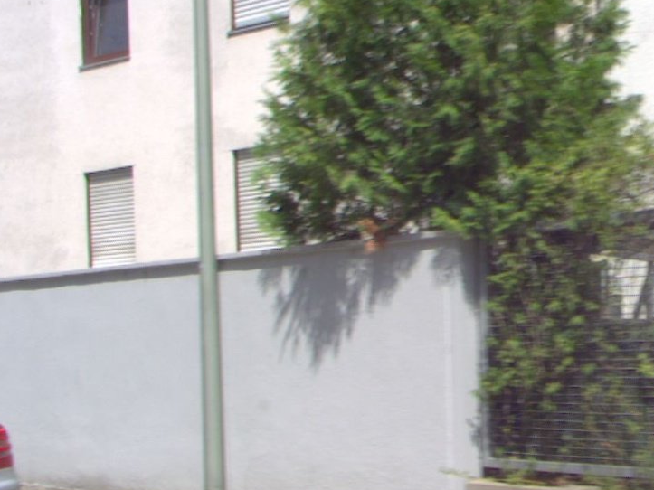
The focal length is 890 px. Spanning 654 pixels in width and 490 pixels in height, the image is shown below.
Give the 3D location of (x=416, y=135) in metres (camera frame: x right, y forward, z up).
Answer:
(0.59, 5.93, 0.69)

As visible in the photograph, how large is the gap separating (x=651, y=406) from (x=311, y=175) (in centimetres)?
287

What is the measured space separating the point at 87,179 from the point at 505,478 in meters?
8.94

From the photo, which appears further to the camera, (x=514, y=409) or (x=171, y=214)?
(x=171, y=214)

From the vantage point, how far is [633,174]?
16.9 feet

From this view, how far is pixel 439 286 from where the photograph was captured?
594cm

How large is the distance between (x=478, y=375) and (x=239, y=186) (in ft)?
20.2

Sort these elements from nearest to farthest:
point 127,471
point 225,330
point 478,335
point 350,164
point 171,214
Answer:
point 478,335 < point 350,164 < point 225,330 < point 127,471 < point 171,214

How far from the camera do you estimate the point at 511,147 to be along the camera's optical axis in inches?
245

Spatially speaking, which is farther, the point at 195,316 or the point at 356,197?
the point at 195,316

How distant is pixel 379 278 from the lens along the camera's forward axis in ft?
20.8

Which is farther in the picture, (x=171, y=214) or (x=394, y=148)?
(x=171, y=214)

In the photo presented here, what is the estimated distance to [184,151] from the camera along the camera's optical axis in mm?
12083

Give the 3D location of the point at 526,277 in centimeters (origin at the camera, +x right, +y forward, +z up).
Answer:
(130, 573, -19)

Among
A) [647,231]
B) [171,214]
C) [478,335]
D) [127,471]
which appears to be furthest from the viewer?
[171,214]

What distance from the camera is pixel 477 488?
5.64 metres

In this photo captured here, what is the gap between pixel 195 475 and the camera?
7.67 m

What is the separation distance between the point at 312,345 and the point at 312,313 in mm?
233

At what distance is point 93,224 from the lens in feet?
43.2

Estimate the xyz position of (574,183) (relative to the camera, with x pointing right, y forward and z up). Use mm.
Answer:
(1550, 5497, 389)

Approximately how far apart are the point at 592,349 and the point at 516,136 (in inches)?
61.0

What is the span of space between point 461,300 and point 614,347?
1069mm

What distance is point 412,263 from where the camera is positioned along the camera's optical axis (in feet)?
20.1
